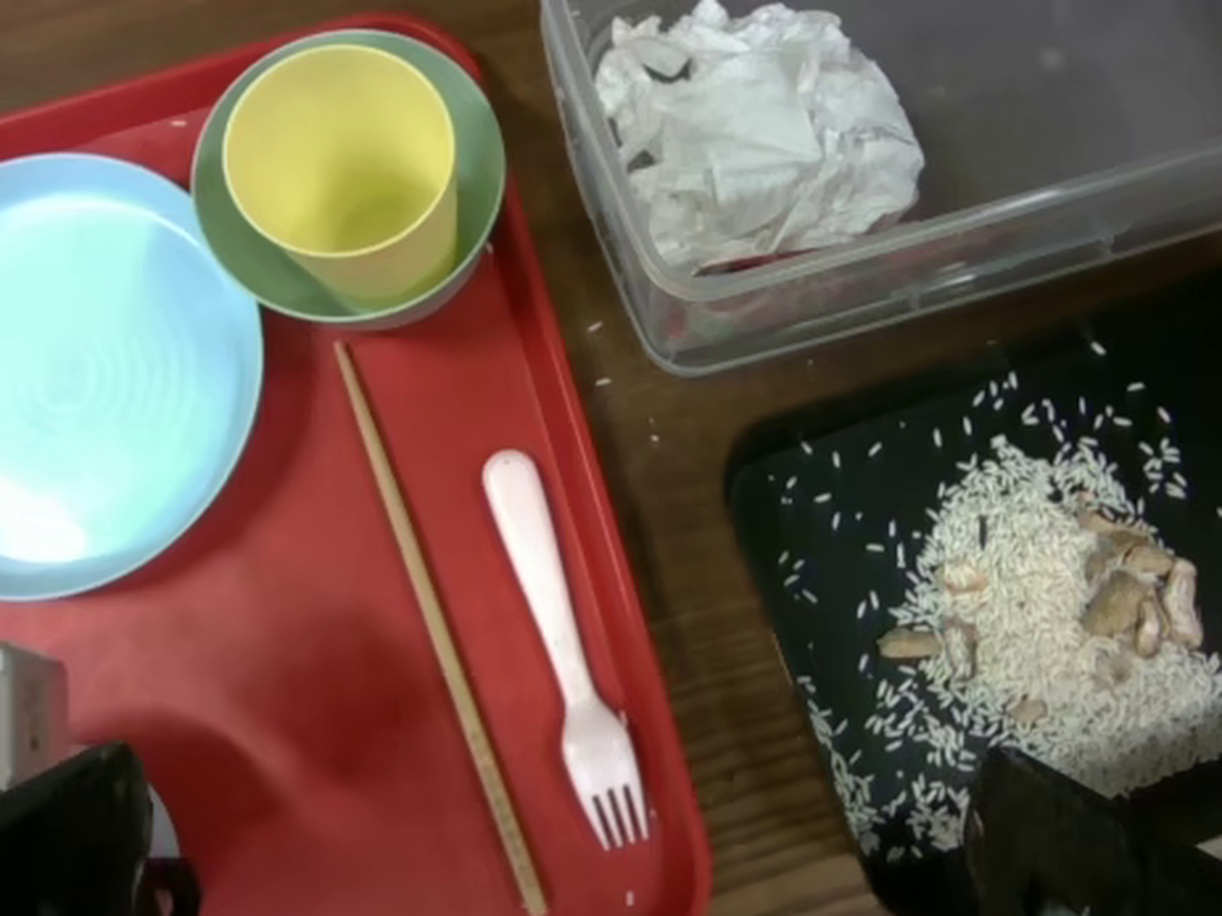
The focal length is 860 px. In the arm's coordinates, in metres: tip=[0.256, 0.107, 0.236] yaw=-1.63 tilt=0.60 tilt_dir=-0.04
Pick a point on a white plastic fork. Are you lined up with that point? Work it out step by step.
White plastic fork: pixel (597, 743)
Going straight down, the gripper lands at: (567, 672)
Gap right in the picture ≈ 0.012 m
Gap up in the picture ≈ -0.025 m
Picture right, in the arm's axes = (cos(yaw), sin(yaw)) = (cos(-1.63), sin(-1.63)) = (-0.059, -0.998)
Picture up, in the arm's axes = (-sin(yaw), cos(yaw)) = (0.998, -0.059)
Move = gap right × picture right + gap up × picture up = 0.012 × (-0.059, -0.998) + (-0.025) × (0.998, -0.059) = (-0.026, -0.011) m
Target = tip + move = (0.256, 0.107) + (-0.026, -0.011) = (0.230, 0.096) m
Distance to move = √((-0.026)² + (-0.011)²) = 0.028 m
Lined up (within 0.02 m)? 0.028 ≥ 0.02, so no
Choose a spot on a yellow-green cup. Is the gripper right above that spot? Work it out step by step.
Yellow-green cup: pixel (339, 135)
Going straight down, the gripper lands at: (567, 672)
Gap right in the picture ≈ -0.080 m
Gap up in the picture ≈ 0.185 m
Picture right, in the arm's axes = (cos(yaw), sin(yaw)) = (cos(-1.63), sin(-1.63)) = (-0.059, -0.998)
Picture up, in the arm's axes = (-sin(yaw), cos(yaw)) = (0.998, -0.059)
Move = gap right × picture right + gap up × picture up = -0.080 × (-0.059, -0.998) + 0.185 × (0.998, -0.059) = (0.189, 0.069) m
Target = tip + move = (0.256, 0.107) + (0.189, 0.069) = (0.445, 0.176) m
Distance to move = √(0.189² + 0.069²) = 0.201 m
Lined up (within 0.02 m)? 0.201 ≥ 0.02, so no
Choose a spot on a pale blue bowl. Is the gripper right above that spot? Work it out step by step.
Pale blue bowl: pixel (40, 386)
Going straight down, the gripper lands at: (567, 672)
Gap right in the picture ≈ -0.222 m
Gap up in the picture ≈ 0.114 m
Picture right, in the arm's axes = (cos(yaw), sin(yaw)) = (cos(-1.63), sin(-1.63)) = (-0.059, -0.998)
Picture up, in the arm's axes = (-sin(yaw), cos(yaw)) = (0.998, -0.059)
Move = gap right × picture right + gap up × picture up = -0.222 × (-0.059, -0.998) + 0.114 × (0.998, -0.059) = (0.127, 0.215) m
Target = tip + move = (0.256, 0.107) + (0.127, 0.215) = (0.383, 0.322) m
Distance to move = √(0.127² + 0.215²) = 0.250 m
Lined up (within 0.02 m)? 0.250 ≥ 0.02, so no
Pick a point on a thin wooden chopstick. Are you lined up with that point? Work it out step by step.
Thin wooden chopstick: pixel (450, 663)
Going straight down, the gripper lands at: (567, 672)
Gap right in the picture ≈ -0.046 m
Gap up in the picture ≈ 0.002 m
Picture right, in the arm's axes = (cos(yaw), sin(yaw)) = (cos(-1.63), sin(-1.63)) = (-0.059, -0.998)
Picture up, in the arm's axes = (-sin(yaw), cos(yaw)) = (0.998, -0.059)
Move = gap right × picture right + gap up × picture up = -0.046 × (-0.059, -0.998) + 0.002 × (0.998, -0.059) = (0.005, 0.046) m
Target = tip + move = (0.256, 0.107) + (0.005, 0.046) = (0.261, 0.153) m
Distance to move = √(0.005² + 0.046²) = 0.046 m
Lined up (within 0.02 m)? 0.046 ≥ 0.02, so no
